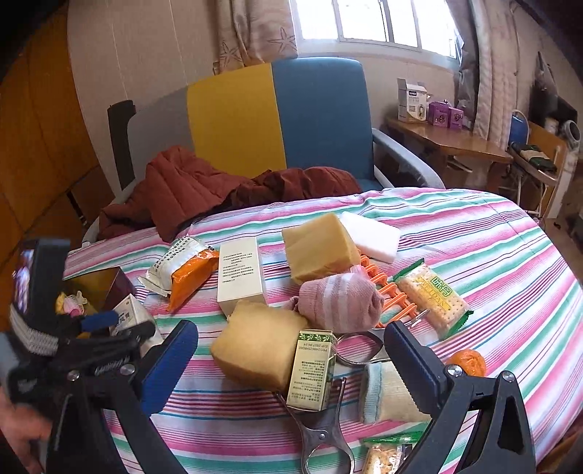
What's the range from the camera to the red jacket at pixel x=190, y=190?
[A] 16 inches
[B] 11 inches
-> [A] 16 inches
Please tell me the depth of the pink sock at pixel x=338, y=302 as seen from the camera.
[A] 2 inches
[B] 3 inches
[C] 14 inches
[D] 7 inches
-> [D] 7 inches
Give me the depth of the small green box at pixel x=312, y=368.
[A] 2 inches
[B] 7 inches
[C] 3 inches
[D] 1 inch
-> [B] 7 inches
The metal clamp at pixel x=321, y=430: less than 4.3 inches from camera?
[A] No
[B] Yes
-> [A] No
Which of the two, the white sponge at pixel x=371, y=233 or pixel x=175, y=168, is further from the camera?
[A] pixel x=175, y=168
[B] the white sponge at pixel x=371, y=233
-> [A] pixel x=175, y=168
The yellow sponge at pixel x=254, y=346 is how far from the camera?
[A] 7 inches
[B] 14 inches
[C] 31 inches
-> [A] 7 inches
depth of pixel x=239, y=128
[A] 30 inches
[B] 62 inches
-> [A] 30 inches
